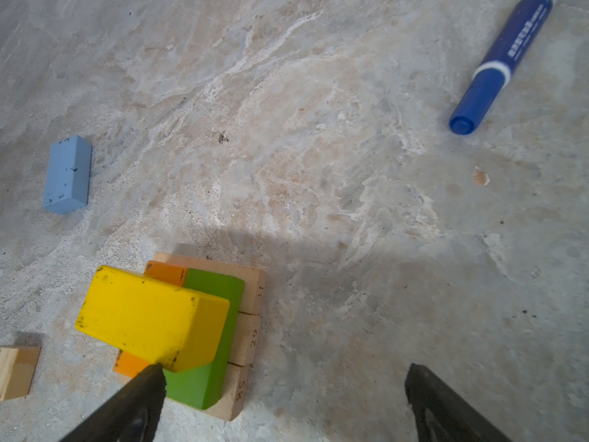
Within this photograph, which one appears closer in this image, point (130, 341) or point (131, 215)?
point (130, 341)

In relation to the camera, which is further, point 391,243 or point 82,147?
point 82,147

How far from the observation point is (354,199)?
161 mm

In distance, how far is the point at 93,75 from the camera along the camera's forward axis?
26.4 centimetres

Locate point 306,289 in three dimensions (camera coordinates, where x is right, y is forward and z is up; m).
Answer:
(0.007, 0.148, -0.039)

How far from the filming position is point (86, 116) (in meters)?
0.244

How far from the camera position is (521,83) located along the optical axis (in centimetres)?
16.6

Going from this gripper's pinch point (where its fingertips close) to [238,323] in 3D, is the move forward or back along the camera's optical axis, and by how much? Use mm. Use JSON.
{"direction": "forward", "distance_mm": 44}

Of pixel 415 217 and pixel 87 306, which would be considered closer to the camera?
pixel 87 306

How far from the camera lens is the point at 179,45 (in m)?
0.250

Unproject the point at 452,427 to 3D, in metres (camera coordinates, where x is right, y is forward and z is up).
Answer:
(0.043, 0.066, -0.052)

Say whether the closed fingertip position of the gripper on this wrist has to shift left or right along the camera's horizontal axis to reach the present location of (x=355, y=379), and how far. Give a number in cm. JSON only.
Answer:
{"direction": "right", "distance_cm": 3.8}

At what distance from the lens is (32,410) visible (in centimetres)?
15.4

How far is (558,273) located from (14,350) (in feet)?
1.085

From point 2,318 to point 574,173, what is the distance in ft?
1.314

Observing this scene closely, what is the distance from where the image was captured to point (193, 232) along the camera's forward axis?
17.6cm

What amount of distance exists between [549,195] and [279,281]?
0.154m

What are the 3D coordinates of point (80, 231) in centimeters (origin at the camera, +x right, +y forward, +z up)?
(-17.8, 19.7, -0.8)

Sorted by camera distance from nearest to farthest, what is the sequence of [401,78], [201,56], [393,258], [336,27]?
1. [393,258]
2. [401,78]
3. [336,27]
4. [201,56]

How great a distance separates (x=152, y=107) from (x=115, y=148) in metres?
0.049

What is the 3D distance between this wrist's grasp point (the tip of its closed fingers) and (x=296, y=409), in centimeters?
5.3

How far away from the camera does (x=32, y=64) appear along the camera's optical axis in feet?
0.977

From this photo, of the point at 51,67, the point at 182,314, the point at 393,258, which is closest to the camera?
the point at 182,314

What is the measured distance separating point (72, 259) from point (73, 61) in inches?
9.01

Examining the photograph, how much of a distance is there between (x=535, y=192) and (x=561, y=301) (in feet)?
0.178

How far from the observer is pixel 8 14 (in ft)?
1.156

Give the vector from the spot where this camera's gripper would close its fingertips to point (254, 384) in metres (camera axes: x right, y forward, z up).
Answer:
(-0.018, 0.045, -0.031)
